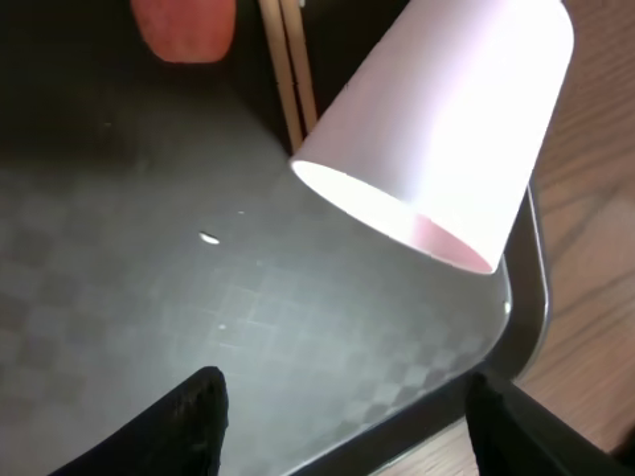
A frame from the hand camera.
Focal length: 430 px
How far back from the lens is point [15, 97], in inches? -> Approximately 5.5 in.
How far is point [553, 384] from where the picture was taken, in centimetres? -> The camera is 25.3 cm from point [553, 384].
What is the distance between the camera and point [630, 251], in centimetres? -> 24.4 cm from the camera.
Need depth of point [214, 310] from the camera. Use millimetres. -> Somewhere near 176 mm.
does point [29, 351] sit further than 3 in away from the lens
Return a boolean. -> True
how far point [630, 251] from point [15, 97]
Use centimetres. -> Roughly 30.6 cm.
